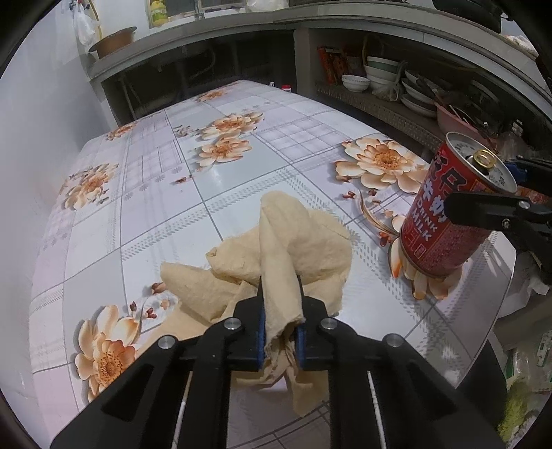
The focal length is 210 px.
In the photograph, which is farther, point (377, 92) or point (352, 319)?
point (377, 92)

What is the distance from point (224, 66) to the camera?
961 millimetres

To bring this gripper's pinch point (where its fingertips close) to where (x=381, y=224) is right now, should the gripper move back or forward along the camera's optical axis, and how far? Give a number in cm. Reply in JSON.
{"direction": "forward", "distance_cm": 3.0}

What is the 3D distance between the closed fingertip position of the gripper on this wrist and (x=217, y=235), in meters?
0.068

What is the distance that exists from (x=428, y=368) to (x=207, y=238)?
16.5 centimetres

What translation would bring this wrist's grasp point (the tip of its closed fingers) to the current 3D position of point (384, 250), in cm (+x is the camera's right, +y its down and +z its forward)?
(8.2, -2.1, 1.5)

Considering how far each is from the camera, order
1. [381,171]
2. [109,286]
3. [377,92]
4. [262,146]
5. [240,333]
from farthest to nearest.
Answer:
1. [377,92]
2. [262,146]
3. [381,171]
4. [109,286]
5. [240,333]

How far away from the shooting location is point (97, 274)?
0.149 metres

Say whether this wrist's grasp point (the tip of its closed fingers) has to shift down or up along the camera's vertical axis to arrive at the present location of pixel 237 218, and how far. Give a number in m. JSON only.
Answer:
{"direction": "up", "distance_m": 0.047}

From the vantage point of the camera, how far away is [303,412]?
8.4cm

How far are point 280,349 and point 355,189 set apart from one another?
15.4 centimetres

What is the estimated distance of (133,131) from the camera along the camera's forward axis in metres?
0.379

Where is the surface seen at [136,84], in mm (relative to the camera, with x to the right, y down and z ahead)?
(-880, -932, 871)

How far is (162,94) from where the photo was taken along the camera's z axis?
1012 mm

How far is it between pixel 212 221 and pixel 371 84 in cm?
92.0

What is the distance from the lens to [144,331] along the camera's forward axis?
0.119 metres

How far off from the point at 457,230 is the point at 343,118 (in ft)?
0.863

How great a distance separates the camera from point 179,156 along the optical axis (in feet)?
0.837

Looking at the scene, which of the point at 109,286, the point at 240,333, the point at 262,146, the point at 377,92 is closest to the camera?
the point at 240,333

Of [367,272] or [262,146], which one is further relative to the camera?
[262,146]

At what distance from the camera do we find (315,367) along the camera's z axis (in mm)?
63

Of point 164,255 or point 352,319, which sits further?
point 164,255

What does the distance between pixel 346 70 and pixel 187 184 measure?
39.38 inches

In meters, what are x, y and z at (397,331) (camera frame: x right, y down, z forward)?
(0.077, 0.062, 0.108)

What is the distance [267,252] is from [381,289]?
0.083m

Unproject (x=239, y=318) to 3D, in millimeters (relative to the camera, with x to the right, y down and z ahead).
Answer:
(-15, 36, 83)

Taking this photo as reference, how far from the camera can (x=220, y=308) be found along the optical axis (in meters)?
0.113
